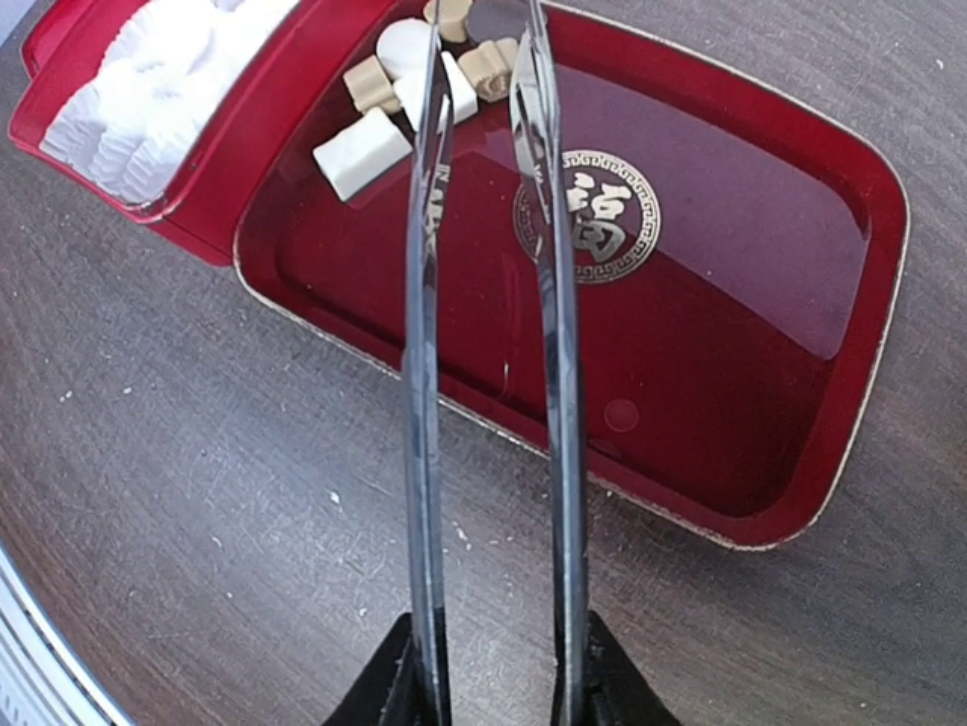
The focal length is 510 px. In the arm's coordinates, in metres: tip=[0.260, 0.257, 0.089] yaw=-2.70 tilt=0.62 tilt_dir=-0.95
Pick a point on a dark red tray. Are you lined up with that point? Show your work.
Dark red tray: pixel (756, 348)
Going straight down, the gripper lands at: (527, 560)
Gap right in the picture ≈ 0.086 m
Gap up in the picture ≈ 0.071 m
Picture right, in the arm's axes = (cos(yaw), sin(yaw)) = (cos(-2.70), sin(-2.70)) = (-0.904, -0.427)
Picture up, in the arm's axes = (-sin(yaw), cos(yaw)) = (0.427, -0.904)
Move = gap right · picture right + gap up · picture up = 0.086 · (-0.904, -0.427) + 0.071 · (0.427, -0.904) = (-0.047, -0.101) m
New position = tip + move = (0.260, 0.257) + (-0.047, -0.101) = (0.213, 0.156) m
Length of the move = √((-0.047)² + (-0.101)²) = 0.111 m
Lined up (within 0.02 m)? 0.111 ≥ 0.02, so no
